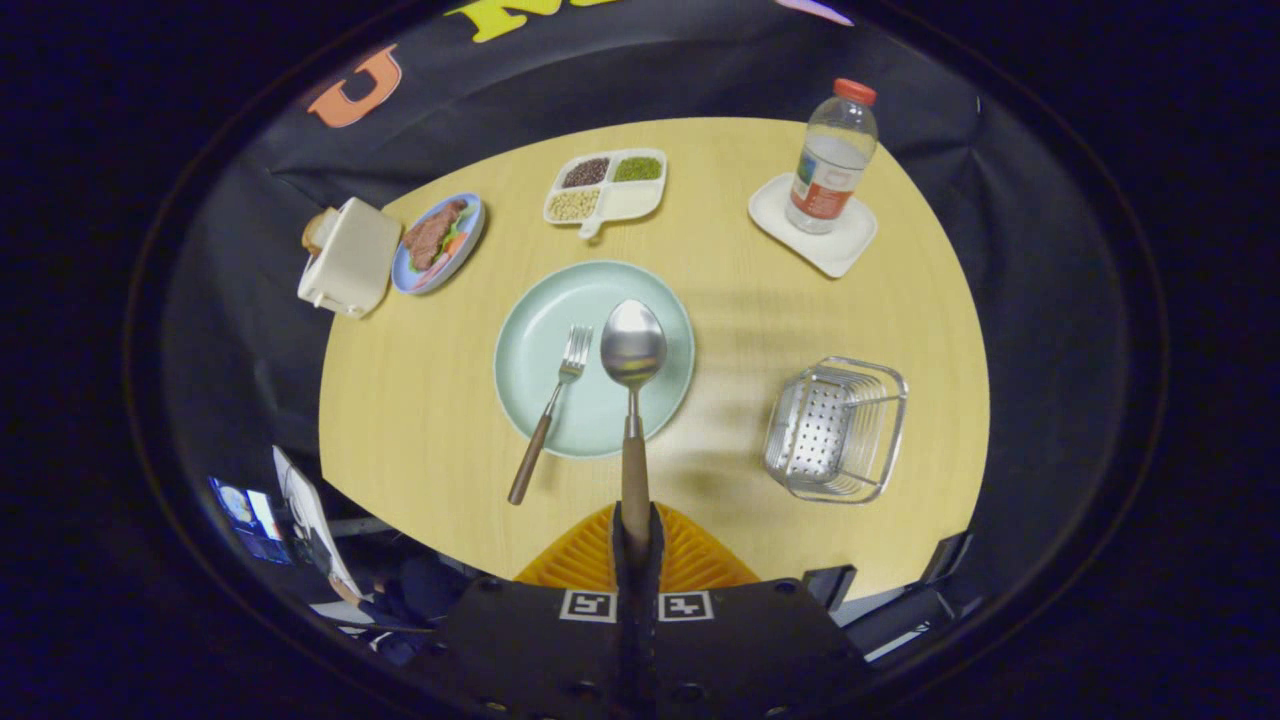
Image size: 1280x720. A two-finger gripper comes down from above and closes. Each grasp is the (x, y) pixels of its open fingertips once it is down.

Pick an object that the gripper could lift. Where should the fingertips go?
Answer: [[771, 387], [810, 423]]

